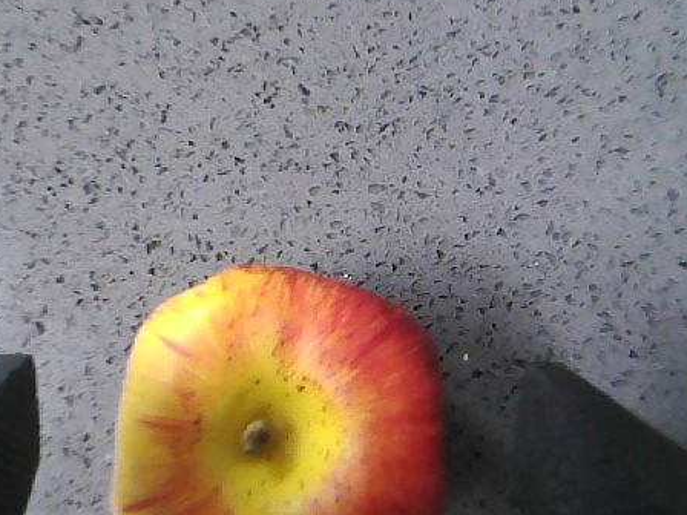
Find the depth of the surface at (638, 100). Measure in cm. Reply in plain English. The surface at (638, 100) is at a depth of 20.0 cm.
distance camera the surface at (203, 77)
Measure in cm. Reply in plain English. The distance between the camera and the surface at (203, 77) comes out to 20.5 cm.
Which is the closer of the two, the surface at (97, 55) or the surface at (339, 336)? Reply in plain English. Of the surface at (339, 336) and the surface at (97, 55), the one nearer the lens is the surface at (339, 336).
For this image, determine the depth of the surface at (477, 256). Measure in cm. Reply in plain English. Along the camera's viewing axis, the surface at (477, 256) is 19.5 cm out.
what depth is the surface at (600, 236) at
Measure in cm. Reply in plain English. As far as I can tell, the surface at (600, 236) is 19.5 cm from the camera.
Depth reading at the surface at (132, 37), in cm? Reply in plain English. Seen from the camera, the surface at (132, 37) lies at a depth of 20.8 cm.
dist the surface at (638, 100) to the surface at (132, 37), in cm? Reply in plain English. The segment joining the surface at (638, 100) and the surface at (132, 37) has a length of 13.7 cm.
